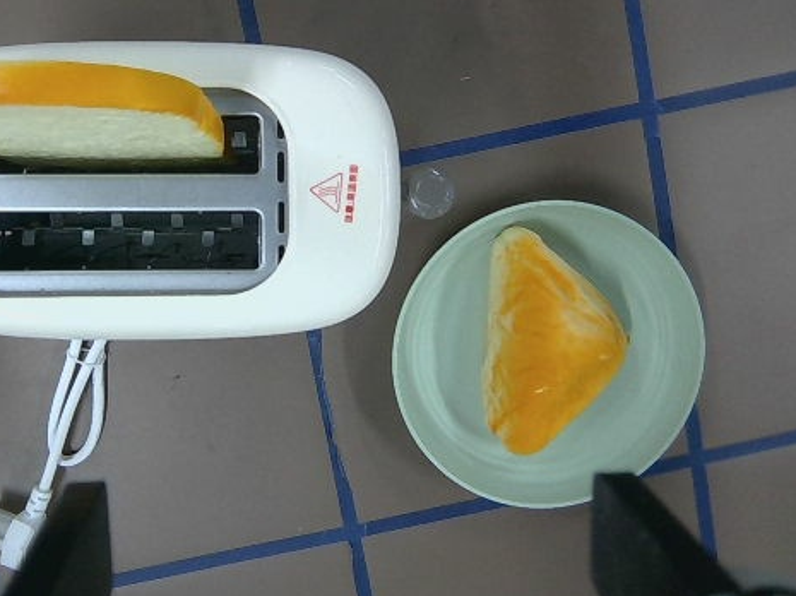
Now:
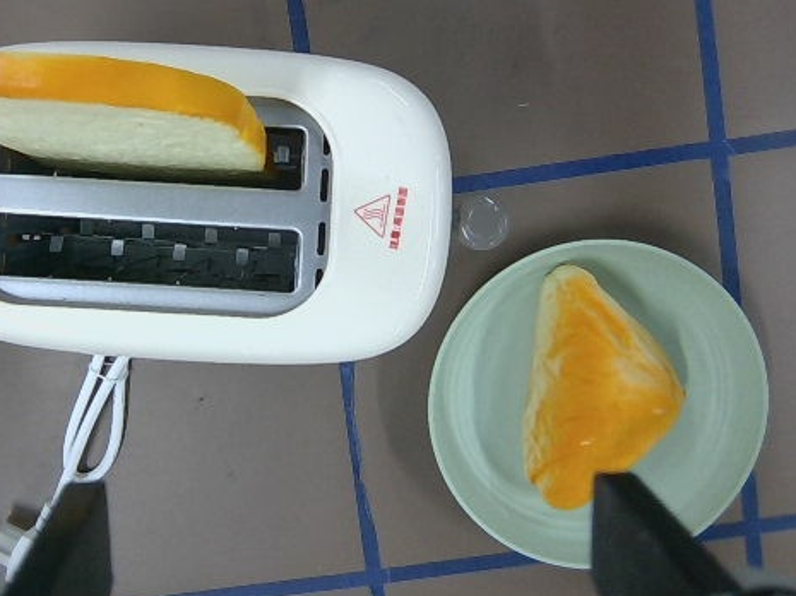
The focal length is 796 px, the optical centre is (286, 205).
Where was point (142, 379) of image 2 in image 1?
[120, 361]
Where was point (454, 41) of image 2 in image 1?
[397, 21]
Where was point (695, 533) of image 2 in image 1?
[646, 467]
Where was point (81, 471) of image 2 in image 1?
[66, 454]
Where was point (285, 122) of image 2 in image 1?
[239, 110]
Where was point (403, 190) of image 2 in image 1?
[354, 168]
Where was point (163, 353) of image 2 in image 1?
[139, 334]
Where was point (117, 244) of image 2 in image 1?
[87, 234]
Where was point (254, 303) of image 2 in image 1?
[221, 282]
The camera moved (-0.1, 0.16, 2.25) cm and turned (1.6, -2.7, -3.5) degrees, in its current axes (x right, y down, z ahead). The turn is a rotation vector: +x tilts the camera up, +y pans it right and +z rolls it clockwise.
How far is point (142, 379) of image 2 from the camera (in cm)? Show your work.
Match in image 1: (120, 361)
Lens distortion: small
Without the rotation = (120, 361) rotated by (-1.6, 2.7, 3.5) degrees = (148, 373)
Disparity in x = 148 − 142 = 6 px, too small to triangulate
Depth ≈ 50.1 cm
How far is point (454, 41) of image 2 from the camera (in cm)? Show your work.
Match in image 1: (397, 21)
Lens distortion: small
Without the rotation = (397, 21) rotated by (-1.6, 2.7, 3.5) degrees = (445, 51)
Disparity in y = 51 − 41 = 10 px
Pixels from centre = 51 − 205 = -154 px
Depth = (focal length × move down − pixels from centre × move ahead) / disparity = (796 × 0.16 − (-154) × 2.25) / 10 = (127.36 − (-346.5)) / 10 = 473.86 / 10 = 47.4 cm
